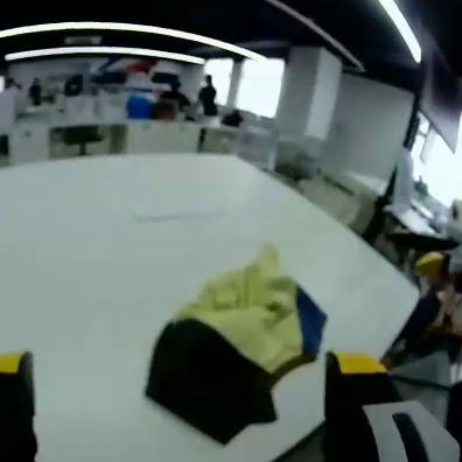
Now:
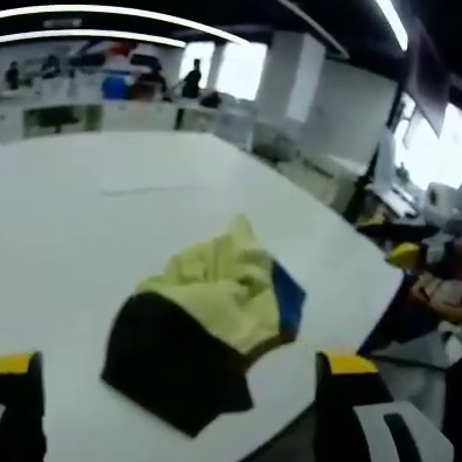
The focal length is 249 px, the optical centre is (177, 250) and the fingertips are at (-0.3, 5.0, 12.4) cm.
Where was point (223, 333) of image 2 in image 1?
[253, 354]
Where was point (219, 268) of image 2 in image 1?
[250, 296]
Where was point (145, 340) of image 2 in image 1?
[185, 361]
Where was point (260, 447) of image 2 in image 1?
[283, 454]
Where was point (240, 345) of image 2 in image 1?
[267, 365]
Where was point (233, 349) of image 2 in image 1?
[261, 368]
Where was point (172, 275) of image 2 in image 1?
[207, 303]
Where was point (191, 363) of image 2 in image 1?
[225, 381]
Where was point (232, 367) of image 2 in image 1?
[259, 384]
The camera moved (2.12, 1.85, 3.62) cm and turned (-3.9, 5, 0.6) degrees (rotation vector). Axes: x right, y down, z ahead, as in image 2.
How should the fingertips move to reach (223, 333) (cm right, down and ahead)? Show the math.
Same point in image 1: (253, 354)
Lens distortion: too large to triangulate
Depth by eye: about 29.6 cm
Right of the camera: about 5.7 cm
Down from the camera: about 10.3 cm
Offset = (right, down, depth) - fingertips = (5.7, 10.3, 29.6) - (-0.3, 5.0, 12.4) = (6.0, 5.3, 17.2) cm
Between the fingers? no
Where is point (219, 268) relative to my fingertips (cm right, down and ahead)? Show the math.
Same point in image 1: (250, 296)
Lens distortion: small
With the camera's turn undone = (250, 296) rotated by (3.9, -5, -0.6) degrees = (227, 277)
Disparity in y = 277 - 268 = 9 px, too small to triangulate
Depth by eye: about 36.8 cm
Right of the camera = (x - centre x) * depth / focal length = (219 - 177) * 36.8 / 249 = 6.2 cm
Down from the camera = (y - centre y) * depth / focal length = (268 - 250) * 36.8 / 249 = 2.7 cm
Offset = (right, down, depth) - fingertips = (6.2, 2.7, 36.8) - (-0.3, 5.0, 12.4) = (6.5, -2.3, 24.4) cm
Between the fingers? no
